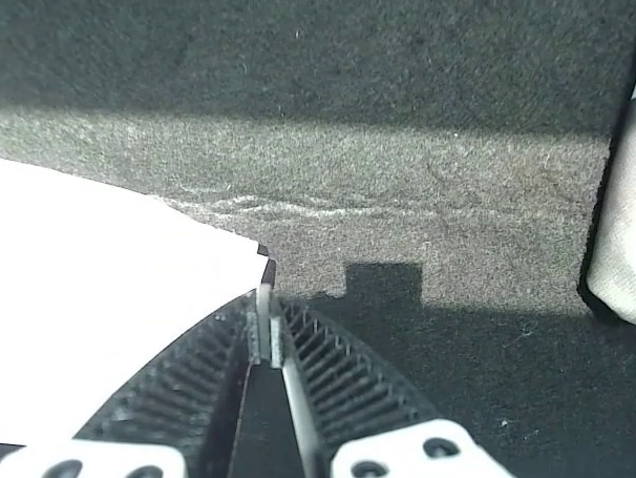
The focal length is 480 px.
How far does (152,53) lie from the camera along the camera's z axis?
7.26 inches

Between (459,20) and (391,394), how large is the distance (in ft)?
0.515

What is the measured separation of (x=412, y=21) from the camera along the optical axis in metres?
0.189

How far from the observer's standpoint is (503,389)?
250 mm

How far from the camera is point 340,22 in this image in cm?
18.7

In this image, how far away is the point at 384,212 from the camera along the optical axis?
21.5 centimetres

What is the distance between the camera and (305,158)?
20.3 centimetres

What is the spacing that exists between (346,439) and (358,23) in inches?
6.26

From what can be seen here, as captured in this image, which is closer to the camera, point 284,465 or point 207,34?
point 207,34

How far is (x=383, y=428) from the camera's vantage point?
85 mm

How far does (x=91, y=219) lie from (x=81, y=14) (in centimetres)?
8.0

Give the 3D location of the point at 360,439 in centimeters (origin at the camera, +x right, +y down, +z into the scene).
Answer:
(0.7, 3.4, 8.2)

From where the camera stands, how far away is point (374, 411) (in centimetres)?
8.9

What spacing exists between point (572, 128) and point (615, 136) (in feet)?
0.066

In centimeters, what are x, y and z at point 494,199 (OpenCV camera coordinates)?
(7.9, -1.8, 21.6)

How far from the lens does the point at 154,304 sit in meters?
0.218

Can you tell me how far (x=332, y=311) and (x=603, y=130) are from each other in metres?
0.144

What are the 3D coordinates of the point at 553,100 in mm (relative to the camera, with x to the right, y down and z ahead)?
(99, -58, 203)

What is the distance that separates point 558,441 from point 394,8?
23.6cm
